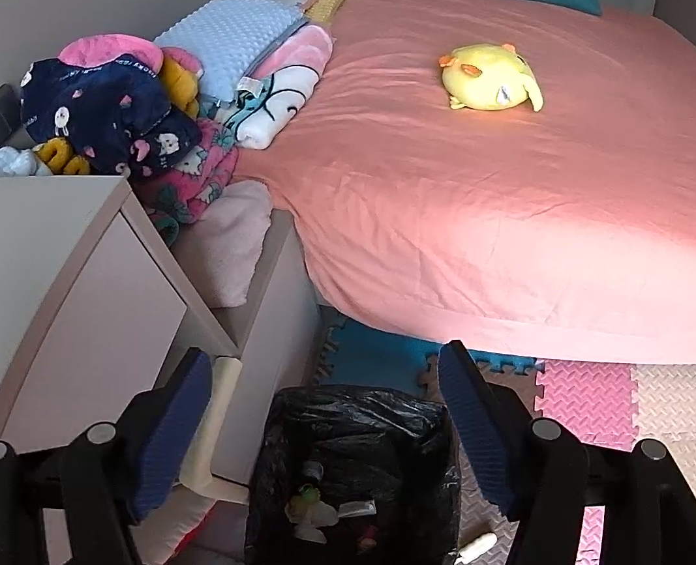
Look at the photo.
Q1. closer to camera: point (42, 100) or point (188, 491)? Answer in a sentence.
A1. It looks like point (42, 100) is nearer.

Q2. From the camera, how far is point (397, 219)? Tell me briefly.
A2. Approximately 655 mm.

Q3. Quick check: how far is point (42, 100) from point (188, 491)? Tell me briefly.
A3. About 794 mm.

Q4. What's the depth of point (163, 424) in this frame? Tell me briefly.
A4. Approximately 80 mm.

